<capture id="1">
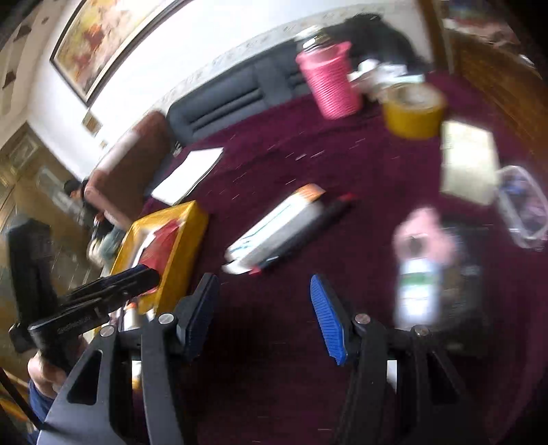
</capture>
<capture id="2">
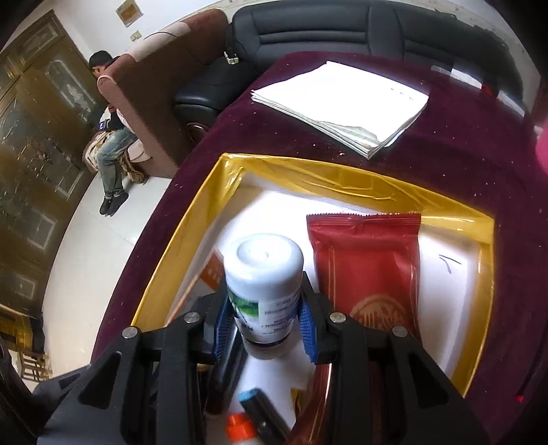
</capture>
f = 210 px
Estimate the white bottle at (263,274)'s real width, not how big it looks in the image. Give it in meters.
Maybe 0.031 metres.
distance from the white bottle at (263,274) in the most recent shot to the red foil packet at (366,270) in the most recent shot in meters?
Estimated: 0.065 metres.
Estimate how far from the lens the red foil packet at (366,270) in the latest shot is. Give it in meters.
Close to 0.108 metres.
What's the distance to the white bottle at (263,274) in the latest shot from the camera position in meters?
It's about 0.081 metres away.
